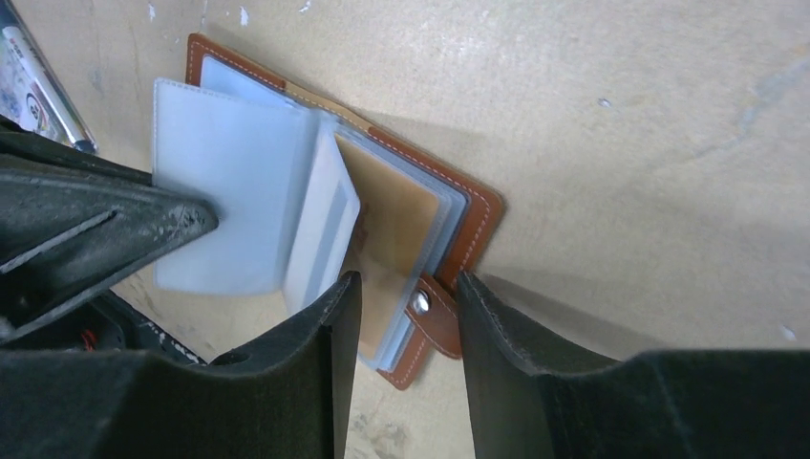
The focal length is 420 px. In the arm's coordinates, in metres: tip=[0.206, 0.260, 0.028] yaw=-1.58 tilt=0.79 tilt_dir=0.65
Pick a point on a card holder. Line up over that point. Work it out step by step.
Card holder: pixel (431, 324)
Where the gripper would land: (425, 268)
Error right in the picture ~ 0.003 m
Error up in the picture ~ -0.023 m
Picture right, in the arm's axes = (cos(yaw), sin(yaw)) = (cos(-1.58), sin(-1.58)) = (-0.009, -1.000)
Picture up, in the arm's axes = (-sin(yaw), cos(yaw)) = (1.000, -0.009)
Move = error right * picture right + error up * picture up = 0.003 * (-0.009, -1.000) + (-0.023) * (1.000, -0.009) = (-0.023, -0.003) m
New position = tip + move = (0.206, 0.260) + (-0.023, -0.003) = (0.183, 0.257) m
Length of the move = sqrt((-0.023)**2 + (-0.003)**2) = 0.023 m
Lined up already (within 0.02 m)? 0.023 >= 0.02, so no
